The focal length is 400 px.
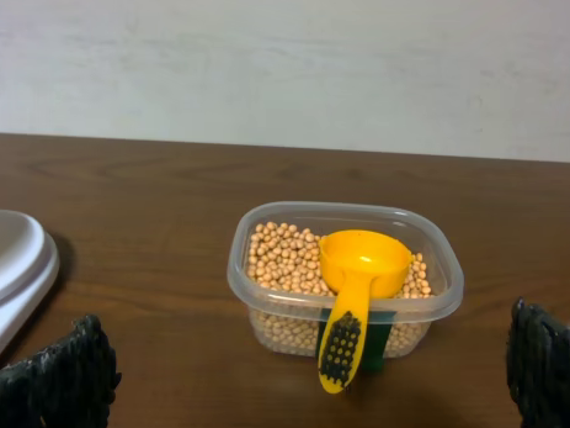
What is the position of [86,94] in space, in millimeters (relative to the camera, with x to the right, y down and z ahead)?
(-280, -169, 571)

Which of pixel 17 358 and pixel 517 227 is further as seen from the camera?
pixel 517 227

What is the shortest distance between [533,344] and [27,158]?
621 mm

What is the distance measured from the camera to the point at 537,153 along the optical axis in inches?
24.18

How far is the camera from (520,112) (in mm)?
579

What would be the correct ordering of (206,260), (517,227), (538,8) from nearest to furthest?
1. (206,260)
2. (517,227)
3. (538,8)

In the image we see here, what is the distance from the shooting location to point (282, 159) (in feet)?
1.898

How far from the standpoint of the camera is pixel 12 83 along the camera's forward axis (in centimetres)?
56.4

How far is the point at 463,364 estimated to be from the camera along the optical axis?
29.4 centimetres

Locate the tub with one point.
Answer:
(440,290)

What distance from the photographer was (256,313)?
0.267 m

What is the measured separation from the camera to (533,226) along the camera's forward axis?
0.463 meters

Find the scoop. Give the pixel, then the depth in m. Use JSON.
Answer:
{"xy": [353, 286], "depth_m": 0.247}

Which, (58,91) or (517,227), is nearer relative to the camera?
(517,227)

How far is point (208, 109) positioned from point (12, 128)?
0.964ft

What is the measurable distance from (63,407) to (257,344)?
0.231m

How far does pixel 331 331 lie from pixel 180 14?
46.8 centimetres

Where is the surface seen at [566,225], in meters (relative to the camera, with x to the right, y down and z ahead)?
(0.342, 0.014, 0.469)

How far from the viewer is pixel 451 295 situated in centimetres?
25.4
